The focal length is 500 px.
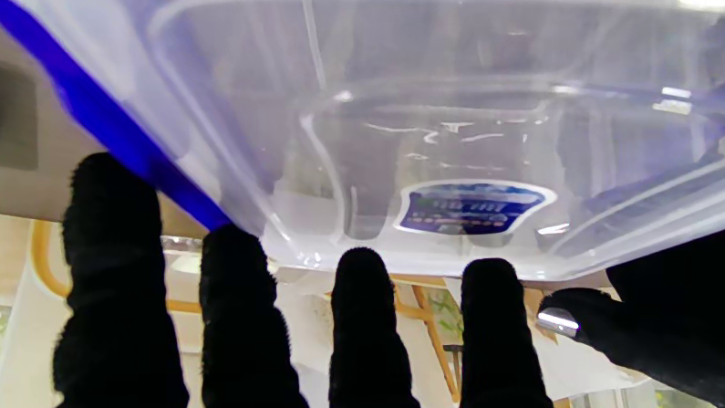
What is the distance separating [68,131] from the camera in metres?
0.261

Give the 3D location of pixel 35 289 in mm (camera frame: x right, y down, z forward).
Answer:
(-304, 79, 459)

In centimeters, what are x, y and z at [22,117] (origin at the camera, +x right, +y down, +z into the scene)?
(-17.2, -4.4, 24.4)

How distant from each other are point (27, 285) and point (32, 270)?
0.014m

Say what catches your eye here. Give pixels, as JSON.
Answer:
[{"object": "clear container", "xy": [441, 75]}]

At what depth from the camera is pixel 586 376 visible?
3.002 feet

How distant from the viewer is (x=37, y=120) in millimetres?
246

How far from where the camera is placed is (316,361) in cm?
59.6

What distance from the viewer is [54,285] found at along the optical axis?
1.539ft

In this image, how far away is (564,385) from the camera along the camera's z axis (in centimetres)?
87.9

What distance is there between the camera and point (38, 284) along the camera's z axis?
1.517ft

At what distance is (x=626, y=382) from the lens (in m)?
0.953
